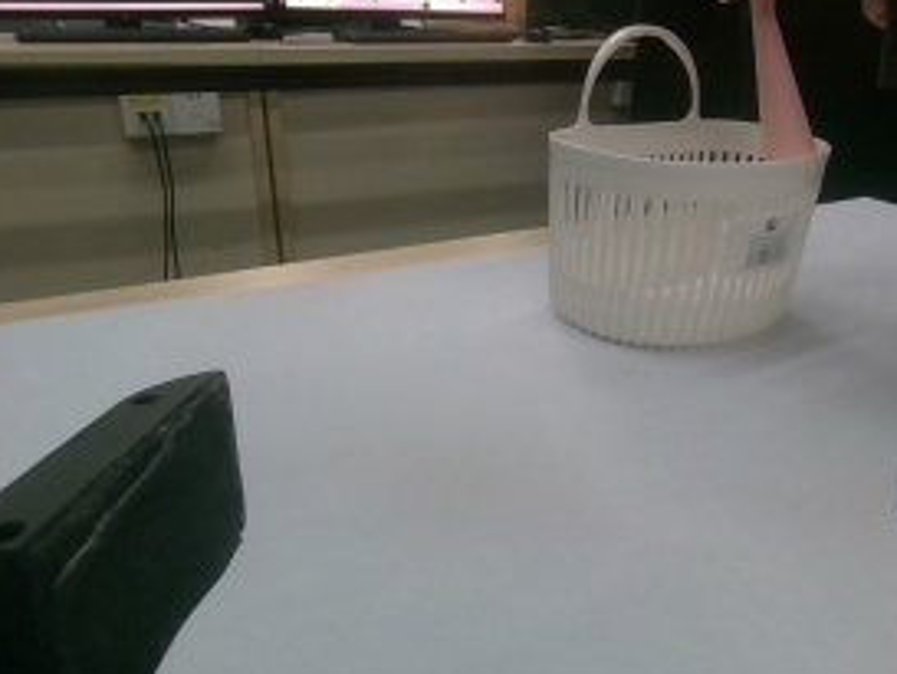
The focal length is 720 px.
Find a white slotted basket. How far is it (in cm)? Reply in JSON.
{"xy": [681, 215], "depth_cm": 35.0}
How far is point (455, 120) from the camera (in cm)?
160.4
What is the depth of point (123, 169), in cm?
130.9
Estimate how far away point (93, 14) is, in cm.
150.3
